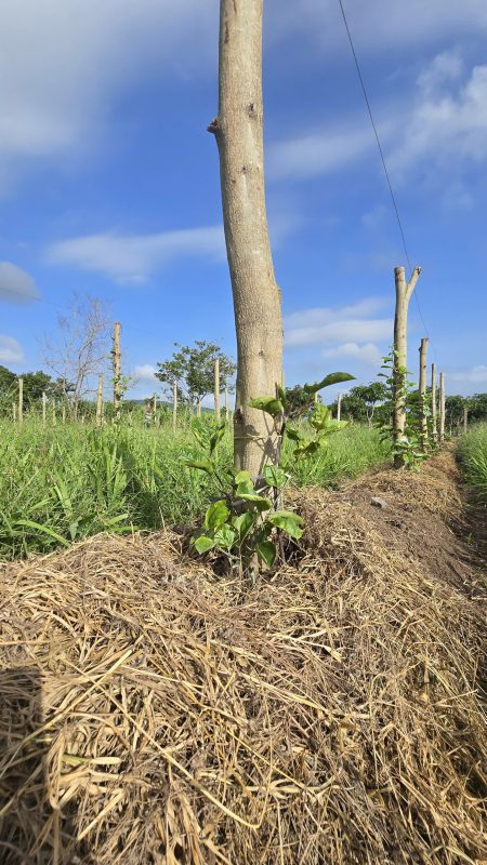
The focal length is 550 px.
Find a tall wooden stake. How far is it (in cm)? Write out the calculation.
Location: (402, 354)
Opposite edges: (395, 466), (404, 269)
Size in the image = √((404 - 395)² + (466 - 269)²) = 197 px
True size ≈ 166.9 cm
Distance from the camera = focal length × true size / size in the image = 550 × 166.9 / 197 = 466.0 cm
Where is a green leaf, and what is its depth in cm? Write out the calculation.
Location: (42, 530)
Opposite edges: (15, 520), (68, 542)
Size in the image = √((68 - 15)² + (542 - 520)²) = 57 px
True size ≈ 19.2 cm
Distance from the camera = focal length × true size / size in the image = 550 × 19.2 / 57 = 185.3 cm
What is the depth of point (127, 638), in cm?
132.2
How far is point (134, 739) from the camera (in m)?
1.164
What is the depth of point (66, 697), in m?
1.183
